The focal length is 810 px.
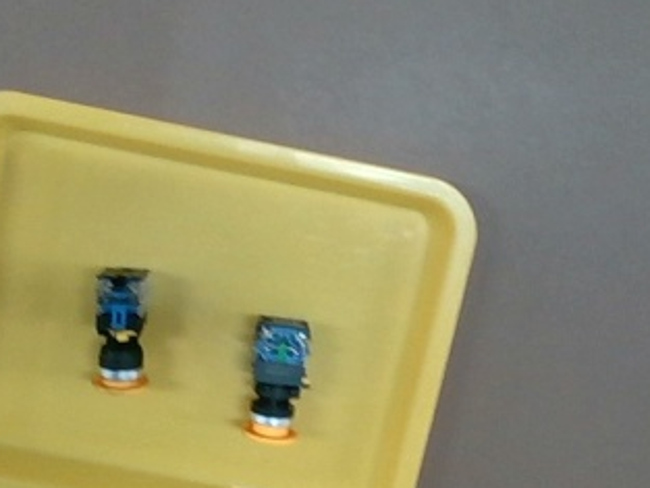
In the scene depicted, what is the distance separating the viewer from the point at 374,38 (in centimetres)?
51.7

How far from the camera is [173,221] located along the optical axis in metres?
0.52

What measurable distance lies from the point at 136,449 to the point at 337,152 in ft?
0.80

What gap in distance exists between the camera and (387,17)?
515 millimetres

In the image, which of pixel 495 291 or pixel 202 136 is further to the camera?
pixel 495 291

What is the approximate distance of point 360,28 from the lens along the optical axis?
0.52 m

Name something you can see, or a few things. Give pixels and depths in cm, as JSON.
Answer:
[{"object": "yellow tray", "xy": [15, 358], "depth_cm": 53.0}]

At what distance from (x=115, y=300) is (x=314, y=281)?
0.13m

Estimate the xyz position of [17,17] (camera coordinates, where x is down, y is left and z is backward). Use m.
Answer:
(-0.143, 0.195, -0.501)

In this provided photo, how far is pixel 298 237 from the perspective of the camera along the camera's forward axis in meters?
0.53

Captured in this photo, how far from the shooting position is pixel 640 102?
0.53 metres

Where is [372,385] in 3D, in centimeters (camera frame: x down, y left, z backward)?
(9.6, -3.2, -54.7)

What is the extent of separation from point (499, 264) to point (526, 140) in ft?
0.27

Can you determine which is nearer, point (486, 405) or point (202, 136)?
point (202, 136)

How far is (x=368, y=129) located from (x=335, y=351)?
14.9 centimetres

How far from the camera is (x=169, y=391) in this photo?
540mm

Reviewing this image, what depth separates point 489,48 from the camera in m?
0.52
